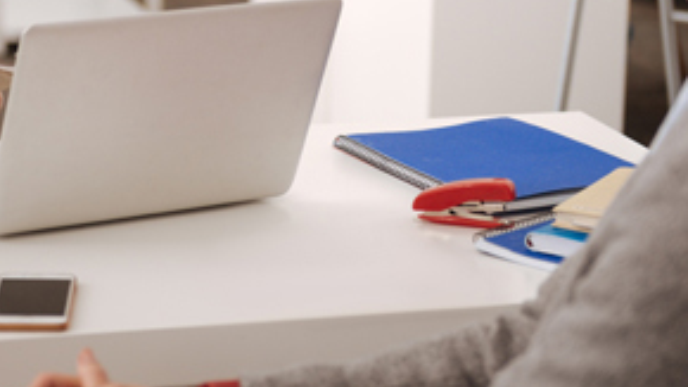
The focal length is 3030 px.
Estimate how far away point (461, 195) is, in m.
3.30
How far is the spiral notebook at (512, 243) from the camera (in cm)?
321.4
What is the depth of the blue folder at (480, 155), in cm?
346.4
